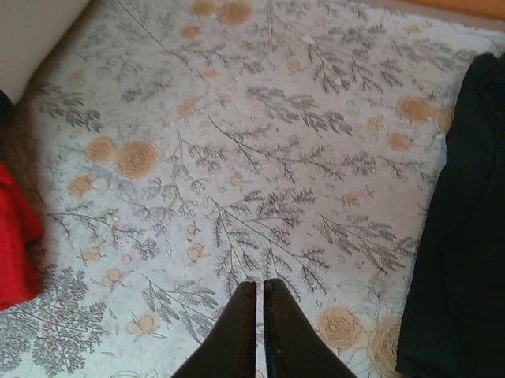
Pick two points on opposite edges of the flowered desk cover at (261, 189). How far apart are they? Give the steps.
Physical size ≈ 35.7 cm
Edge pixels: (24, 189), (432, 189)
Size in pixels = 432 - 24 = 408 px
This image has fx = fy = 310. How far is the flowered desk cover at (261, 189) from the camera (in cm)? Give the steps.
Distance from the camera = focal length × physical size / size in pixels = 310 × 35.7 / 408 = 27.1 cm
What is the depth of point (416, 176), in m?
0.250
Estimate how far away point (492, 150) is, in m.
0.236
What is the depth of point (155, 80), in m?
0.316
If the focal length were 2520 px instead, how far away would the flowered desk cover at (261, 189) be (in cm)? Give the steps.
Distance from the camera = focal length × physical size / size in pixels = 2520 × 35.7 / 408 = 220.5 cm
